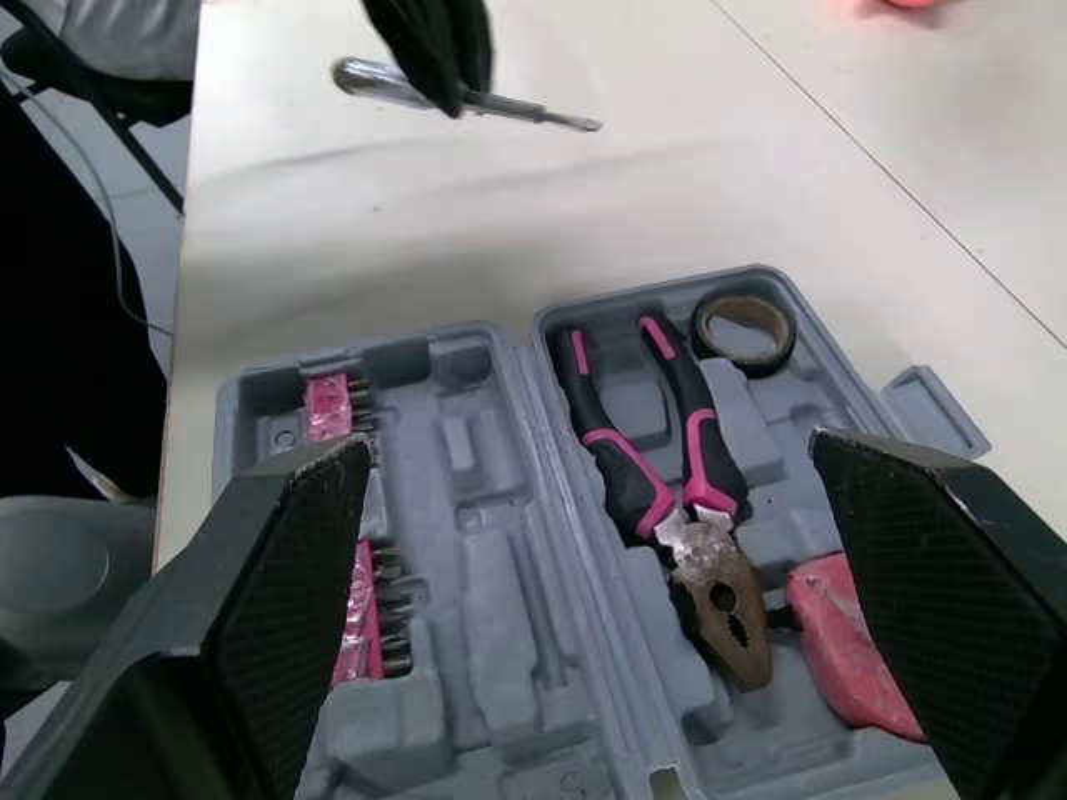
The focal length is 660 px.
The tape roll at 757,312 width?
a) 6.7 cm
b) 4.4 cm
b
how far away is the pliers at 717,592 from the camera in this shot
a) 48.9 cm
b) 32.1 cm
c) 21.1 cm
c
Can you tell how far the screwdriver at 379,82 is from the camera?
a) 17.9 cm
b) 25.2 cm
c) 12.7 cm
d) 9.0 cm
b
